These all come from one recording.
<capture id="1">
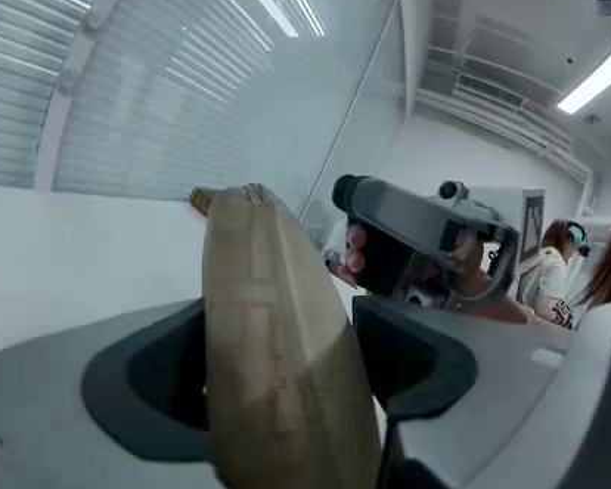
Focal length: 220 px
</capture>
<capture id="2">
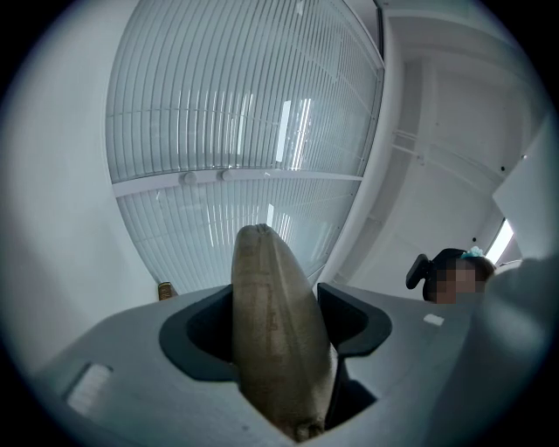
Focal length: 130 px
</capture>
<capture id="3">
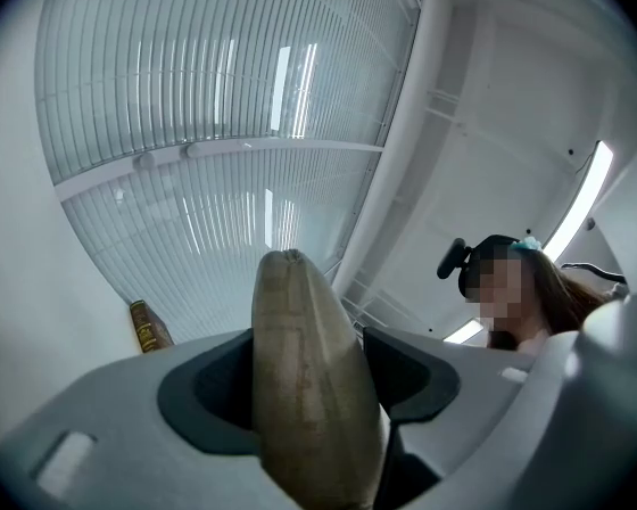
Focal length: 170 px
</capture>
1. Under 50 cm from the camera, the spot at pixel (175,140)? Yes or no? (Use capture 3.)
yes
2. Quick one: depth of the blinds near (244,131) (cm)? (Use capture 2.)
about 34 cm
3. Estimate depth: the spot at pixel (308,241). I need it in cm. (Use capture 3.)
about 103 cm
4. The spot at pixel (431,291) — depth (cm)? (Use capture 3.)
about 249 cm
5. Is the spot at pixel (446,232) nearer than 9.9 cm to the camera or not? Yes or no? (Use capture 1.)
no
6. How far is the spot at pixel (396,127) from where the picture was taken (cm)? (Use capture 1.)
about 247 cm
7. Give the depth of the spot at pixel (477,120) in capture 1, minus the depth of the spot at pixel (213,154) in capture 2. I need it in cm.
212 cm
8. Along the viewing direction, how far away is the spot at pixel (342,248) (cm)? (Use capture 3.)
about 169 cm
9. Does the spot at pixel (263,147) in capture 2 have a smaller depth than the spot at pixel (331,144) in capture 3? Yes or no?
yes
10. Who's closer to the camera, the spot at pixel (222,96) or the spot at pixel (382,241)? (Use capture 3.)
the spot at pixel (222,96)
